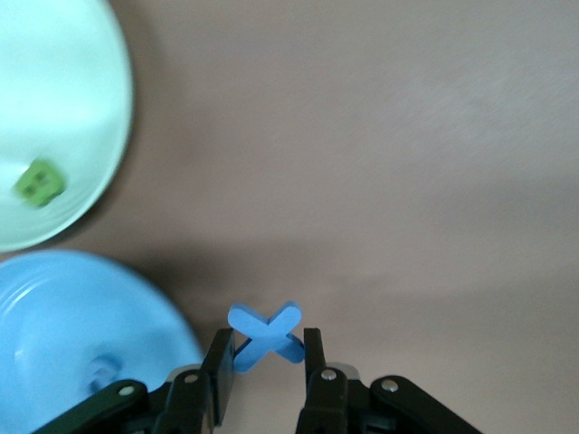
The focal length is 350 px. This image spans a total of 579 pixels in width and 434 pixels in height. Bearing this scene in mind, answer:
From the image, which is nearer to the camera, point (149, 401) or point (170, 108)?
point (149, 401)

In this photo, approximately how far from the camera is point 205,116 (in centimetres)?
23.5

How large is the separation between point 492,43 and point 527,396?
226mm

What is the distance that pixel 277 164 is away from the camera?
0.762 ft

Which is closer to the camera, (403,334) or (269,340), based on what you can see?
(269,340)

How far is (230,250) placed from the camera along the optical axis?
0.792ft

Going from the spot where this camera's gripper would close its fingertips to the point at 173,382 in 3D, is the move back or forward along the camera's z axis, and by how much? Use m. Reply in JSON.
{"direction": "back", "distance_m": 0.048}

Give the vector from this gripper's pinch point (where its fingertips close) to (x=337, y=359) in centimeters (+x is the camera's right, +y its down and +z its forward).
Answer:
(4.2, 3.7, 7.6)

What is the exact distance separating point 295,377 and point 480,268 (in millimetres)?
144

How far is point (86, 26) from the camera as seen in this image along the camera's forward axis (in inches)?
9.36

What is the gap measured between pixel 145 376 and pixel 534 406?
0.268 m

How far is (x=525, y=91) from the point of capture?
0.692 ft

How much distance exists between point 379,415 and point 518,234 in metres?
0.172

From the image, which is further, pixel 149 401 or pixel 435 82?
pixel 435 82

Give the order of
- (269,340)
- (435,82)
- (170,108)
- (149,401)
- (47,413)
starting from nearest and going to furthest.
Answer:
(149,401)
(269,340)
(435,82)
(170,108)
(47,413)

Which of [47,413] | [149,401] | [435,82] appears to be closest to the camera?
[149,401]

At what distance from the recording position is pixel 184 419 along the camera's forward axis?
3.48 inches

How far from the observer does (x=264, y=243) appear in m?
0.238

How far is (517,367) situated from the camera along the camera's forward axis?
0.745 feet

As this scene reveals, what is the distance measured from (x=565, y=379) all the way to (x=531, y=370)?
2.1 centimetres

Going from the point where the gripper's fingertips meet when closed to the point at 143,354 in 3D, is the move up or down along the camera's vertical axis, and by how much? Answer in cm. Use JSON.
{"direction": "down", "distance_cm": 4.0}

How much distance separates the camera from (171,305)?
9.83 inches

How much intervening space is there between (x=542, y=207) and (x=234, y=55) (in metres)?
0.218

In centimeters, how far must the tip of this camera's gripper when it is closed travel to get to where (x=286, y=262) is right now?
8.0

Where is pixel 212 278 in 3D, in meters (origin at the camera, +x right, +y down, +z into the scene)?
(-0.056, 0.042, 0.245)

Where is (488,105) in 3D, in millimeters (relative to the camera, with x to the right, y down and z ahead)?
(121, -70, 214)

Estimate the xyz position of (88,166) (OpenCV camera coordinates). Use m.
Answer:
(-0.146, -0.037, 0.250)
